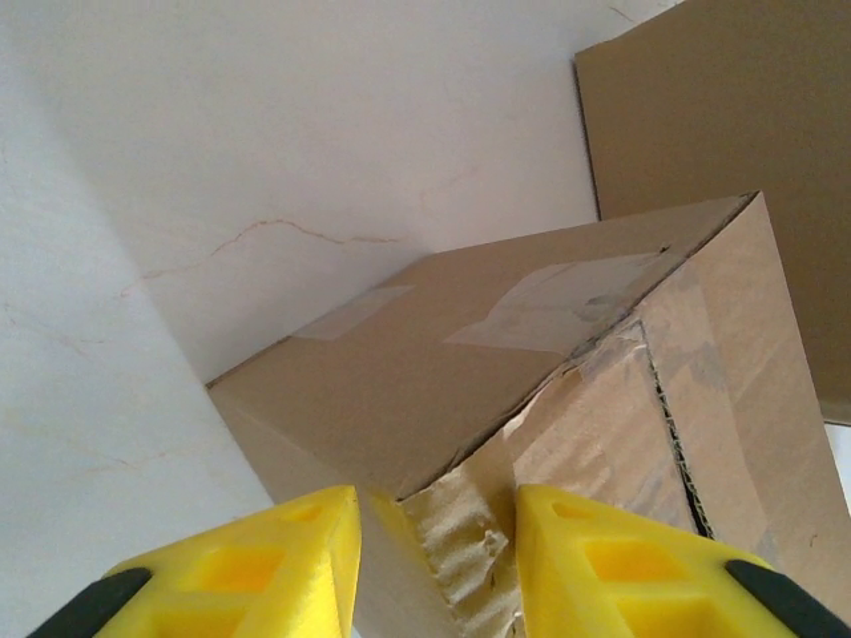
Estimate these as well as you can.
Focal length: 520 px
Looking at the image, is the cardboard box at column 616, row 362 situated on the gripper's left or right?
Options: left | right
right
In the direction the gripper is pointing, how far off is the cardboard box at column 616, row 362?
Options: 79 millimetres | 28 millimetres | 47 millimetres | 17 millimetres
17 millimetres
